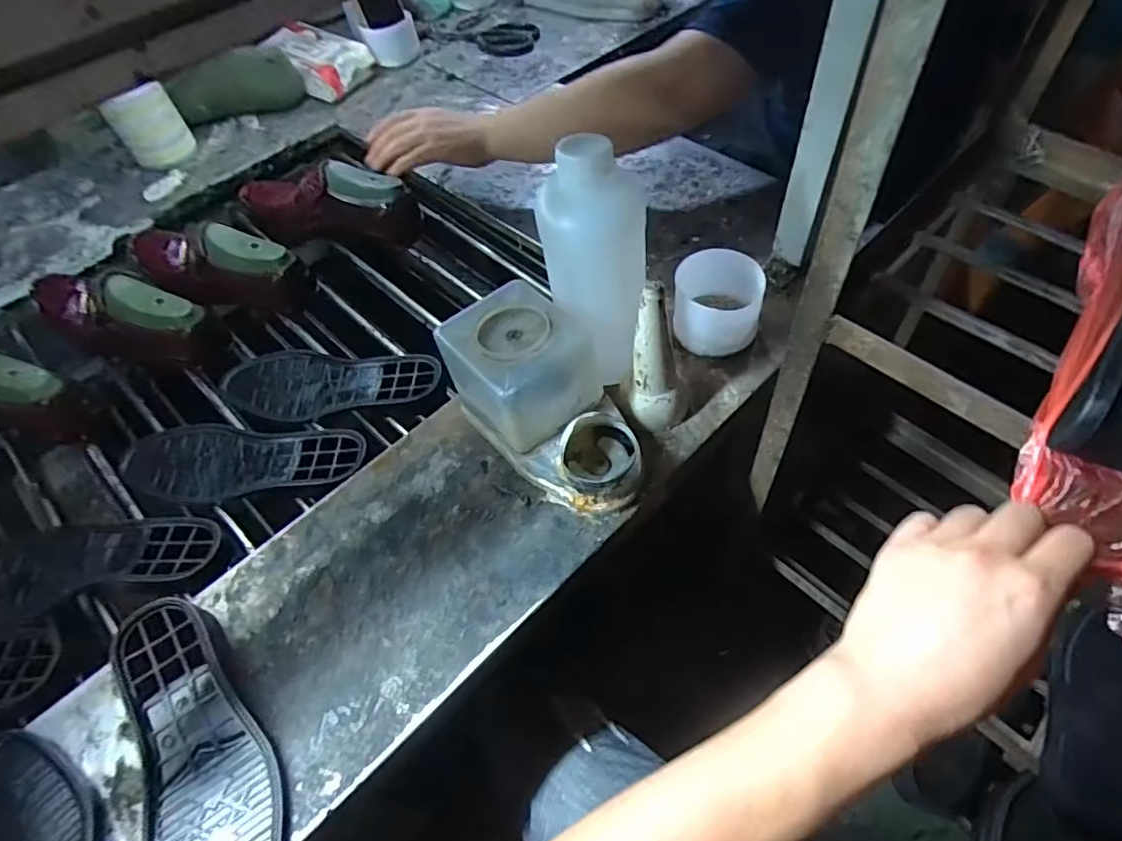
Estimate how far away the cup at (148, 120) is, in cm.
82.5
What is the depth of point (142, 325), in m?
0.65
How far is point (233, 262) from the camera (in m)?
0.73
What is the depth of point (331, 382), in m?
0.67
